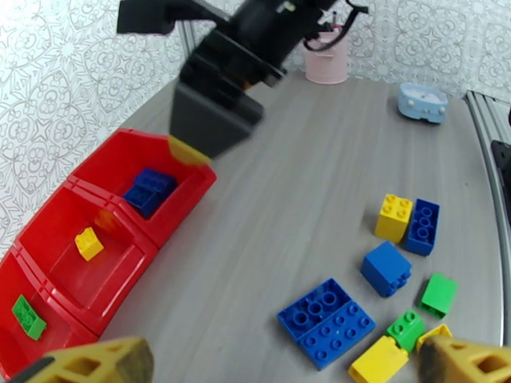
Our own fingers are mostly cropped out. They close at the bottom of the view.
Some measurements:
Query: In the wrist view, how should the gripper be shifted to sit in line with the yellow brick seen at (383, 359)? Use m.
Result: right by 0.084, then down by 0.120
Query: left or right of the gripper, the green lego seen at (435, 302)?
Result: right
Query: I need the distance between the fingertips and the blue brick seen at (324, 322). Use m. Digits only.
Result: 0.175
